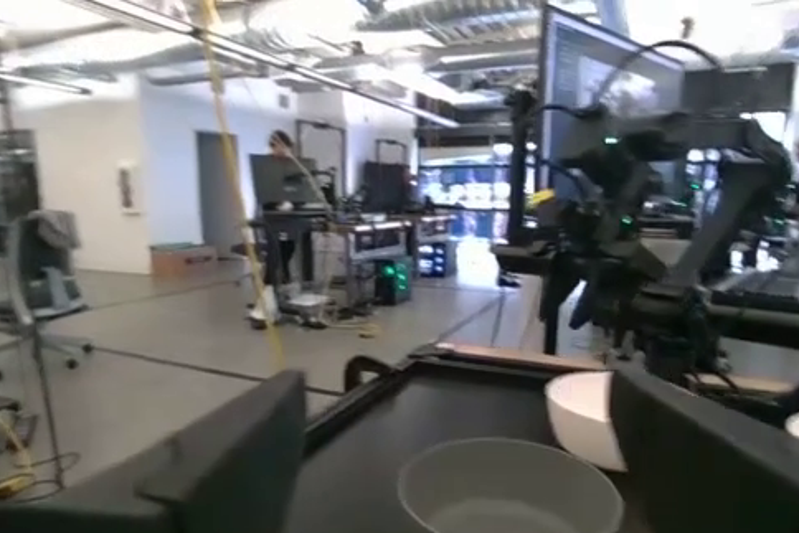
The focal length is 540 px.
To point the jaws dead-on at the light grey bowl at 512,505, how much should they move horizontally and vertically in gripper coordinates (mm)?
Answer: Right by 74 mm / down by 262 mm.
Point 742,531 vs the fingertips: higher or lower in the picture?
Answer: Lower.
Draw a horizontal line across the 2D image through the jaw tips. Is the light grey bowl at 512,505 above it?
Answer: No.
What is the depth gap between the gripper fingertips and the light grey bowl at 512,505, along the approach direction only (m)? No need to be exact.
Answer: About 0.27 m.
